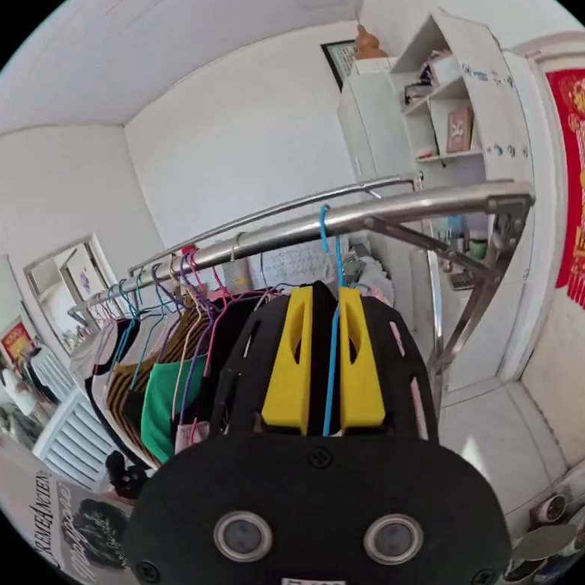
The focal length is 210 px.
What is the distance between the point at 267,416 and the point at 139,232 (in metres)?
2.476

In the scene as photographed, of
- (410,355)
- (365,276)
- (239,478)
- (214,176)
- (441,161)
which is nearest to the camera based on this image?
(239,478)

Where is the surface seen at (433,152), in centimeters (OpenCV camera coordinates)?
(74.6, -77.2, 83.6)

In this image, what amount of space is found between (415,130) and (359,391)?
4.509 ft

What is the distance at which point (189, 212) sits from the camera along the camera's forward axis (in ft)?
6.469

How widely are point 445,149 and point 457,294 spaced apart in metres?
0.711

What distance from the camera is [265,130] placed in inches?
61.34

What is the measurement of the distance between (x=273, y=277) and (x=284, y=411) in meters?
1.972

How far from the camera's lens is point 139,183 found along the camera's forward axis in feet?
5.945

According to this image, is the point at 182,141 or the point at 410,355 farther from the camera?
the point at 182,141

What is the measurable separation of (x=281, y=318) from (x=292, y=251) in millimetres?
1857

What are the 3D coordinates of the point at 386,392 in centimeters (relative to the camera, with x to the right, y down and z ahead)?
(3.1, 3.3, 6.1)

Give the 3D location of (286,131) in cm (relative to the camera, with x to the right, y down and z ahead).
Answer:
(-8.3, -140.1, 155.2)

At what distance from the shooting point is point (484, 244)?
82.6 cm

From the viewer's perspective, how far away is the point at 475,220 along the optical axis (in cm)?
86.3

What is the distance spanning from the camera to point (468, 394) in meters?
0.943

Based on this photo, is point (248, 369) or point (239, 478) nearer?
point (239, 478)

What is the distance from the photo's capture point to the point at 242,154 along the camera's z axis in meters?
1.675

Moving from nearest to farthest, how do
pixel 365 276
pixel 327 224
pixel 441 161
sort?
1. pixel 327 224
2. pixel 441 161
3. pixel 365 276

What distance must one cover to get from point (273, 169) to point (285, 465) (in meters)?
2.042

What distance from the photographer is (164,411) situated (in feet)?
0.833

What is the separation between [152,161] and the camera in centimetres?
170.1
